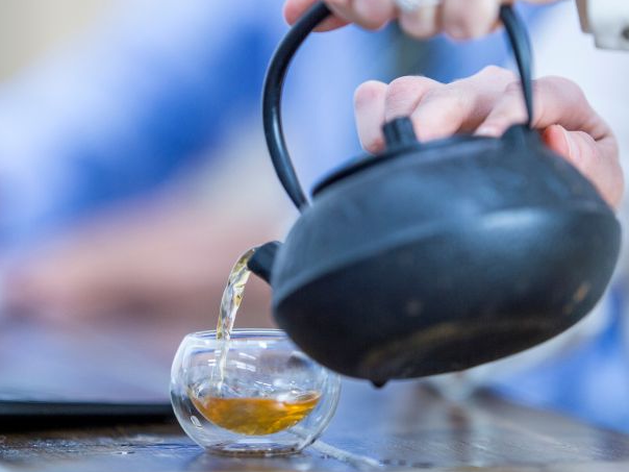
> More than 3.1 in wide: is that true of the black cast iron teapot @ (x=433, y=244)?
Yes.
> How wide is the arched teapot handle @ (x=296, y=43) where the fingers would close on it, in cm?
11.6 cm.
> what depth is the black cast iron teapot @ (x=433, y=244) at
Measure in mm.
608 mm.
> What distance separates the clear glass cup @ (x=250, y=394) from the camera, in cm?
74.2 cm.
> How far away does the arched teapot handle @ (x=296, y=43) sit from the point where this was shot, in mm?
691 mm.
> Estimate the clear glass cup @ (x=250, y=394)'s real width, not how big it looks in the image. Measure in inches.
3.0 in.
